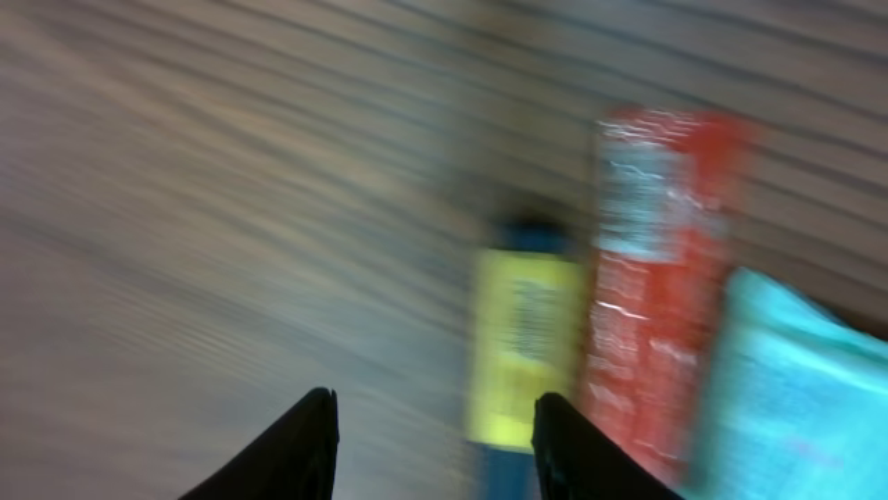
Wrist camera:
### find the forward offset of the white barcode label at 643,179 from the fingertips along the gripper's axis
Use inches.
About 2.4 inches.

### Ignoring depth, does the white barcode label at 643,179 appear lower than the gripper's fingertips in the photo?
No.

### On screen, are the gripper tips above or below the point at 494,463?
Above.

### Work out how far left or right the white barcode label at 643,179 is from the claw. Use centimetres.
6.1 centimetres right.

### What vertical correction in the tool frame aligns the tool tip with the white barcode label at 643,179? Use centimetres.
3.4 centimetres up.

